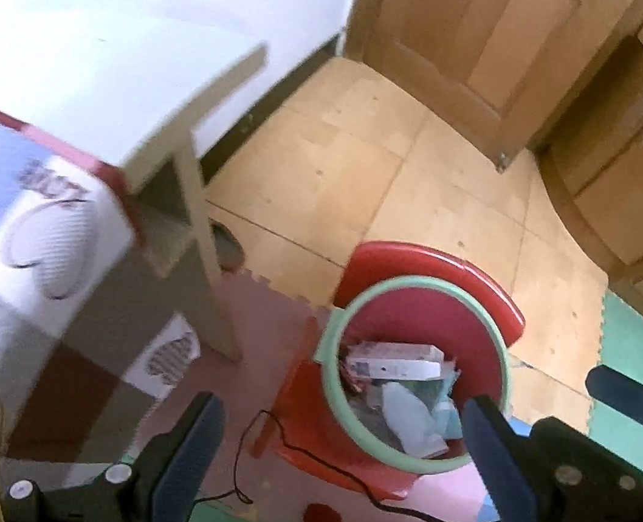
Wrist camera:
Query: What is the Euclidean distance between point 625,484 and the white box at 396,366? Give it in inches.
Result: roughly 17.9 inches
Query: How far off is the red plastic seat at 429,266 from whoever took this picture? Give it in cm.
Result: roughly 48.8 centimeters
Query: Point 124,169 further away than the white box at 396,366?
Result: no
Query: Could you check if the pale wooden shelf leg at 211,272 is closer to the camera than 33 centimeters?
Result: no
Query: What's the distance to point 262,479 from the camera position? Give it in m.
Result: roughly 0.742 meters
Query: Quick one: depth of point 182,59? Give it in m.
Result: roughly 0.208 meters
